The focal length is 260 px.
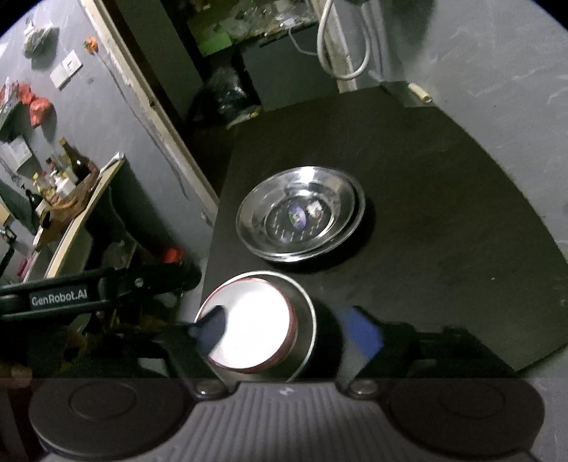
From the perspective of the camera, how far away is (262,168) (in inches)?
19.04

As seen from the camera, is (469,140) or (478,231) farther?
(469,140)

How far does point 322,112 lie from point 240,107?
1.346m

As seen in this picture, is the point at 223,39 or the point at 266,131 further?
the point at 223,39

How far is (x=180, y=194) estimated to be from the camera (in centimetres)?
114.8

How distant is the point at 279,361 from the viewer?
0.667ft

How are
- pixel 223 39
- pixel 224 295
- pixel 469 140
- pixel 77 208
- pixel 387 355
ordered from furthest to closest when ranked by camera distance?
pixel 223 39 → pixel 77 208 → pixel 469 140 → pixel 224 295 → pixel 387 355

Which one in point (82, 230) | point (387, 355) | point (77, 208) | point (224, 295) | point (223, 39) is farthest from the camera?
point (223, 39)

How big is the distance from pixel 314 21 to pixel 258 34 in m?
0.812

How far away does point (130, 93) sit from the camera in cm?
74.3

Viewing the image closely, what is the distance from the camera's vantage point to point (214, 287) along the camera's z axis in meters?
0.341

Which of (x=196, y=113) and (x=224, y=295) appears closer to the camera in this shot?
(x=224, y=295)

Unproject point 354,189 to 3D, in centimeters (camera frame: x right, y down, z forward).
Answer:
(8.4, -7.2, 32.9)

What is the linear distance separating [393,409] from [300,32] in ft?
4.472

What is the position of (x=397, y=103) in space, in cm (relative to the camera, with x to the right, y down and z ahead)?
(24.9, -32.8, 50.9)

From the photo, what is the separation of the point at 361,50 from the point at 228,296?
89.5 centimetres

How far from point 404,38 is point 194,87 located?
1.772 m

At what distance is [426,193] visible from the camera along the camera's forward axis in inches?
12.89

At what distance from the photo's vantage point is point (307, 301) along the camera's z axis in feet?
0.753

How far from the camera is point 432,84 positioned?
44.4 centimetres

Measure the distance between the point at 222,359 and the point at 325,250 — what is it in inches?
6.09

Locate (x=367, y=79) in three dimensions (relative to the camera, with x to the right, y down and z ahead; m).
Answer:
(0.278, -0.590, 0.774)

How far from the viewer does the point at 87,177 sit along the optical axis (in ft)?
2.816
